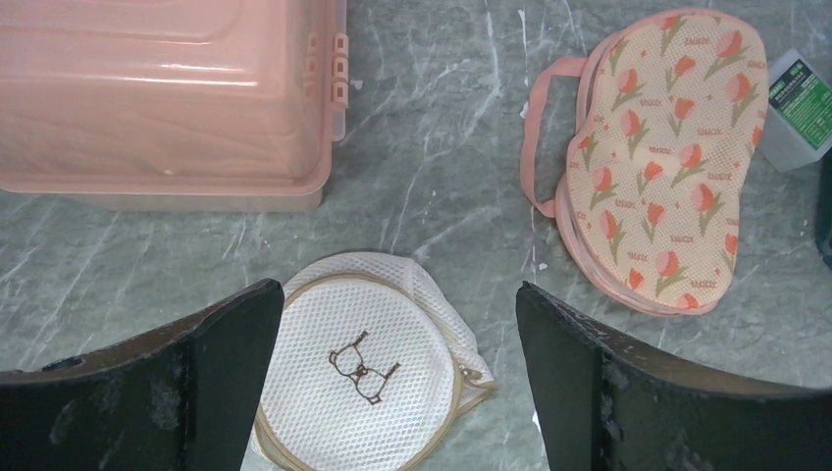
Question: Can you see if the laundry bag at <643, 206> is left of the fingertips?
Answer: No.

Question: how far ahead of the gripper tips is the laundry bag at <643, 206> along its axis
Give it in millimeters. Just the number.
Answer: 208

